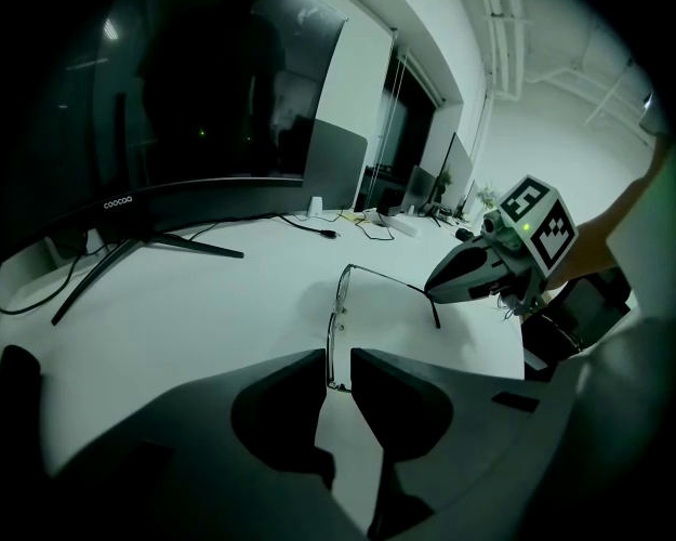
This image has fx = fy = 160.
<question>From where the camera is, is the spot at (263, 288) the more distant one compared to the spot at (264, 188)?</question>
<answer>No</answer>
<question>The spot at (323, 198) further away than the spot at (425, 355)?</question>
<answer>Yes</answer>
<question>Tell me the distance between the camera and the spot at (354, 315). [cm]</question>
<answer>Estimated at 20.5cm.</answer>
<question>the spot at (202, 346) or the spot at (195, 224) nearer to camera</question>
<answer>Pretty sure it's the spot at (202, 346).</answer>
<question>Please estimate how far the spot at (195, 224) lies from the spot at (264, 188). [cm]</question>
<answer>roughly 17.9cm</answer>
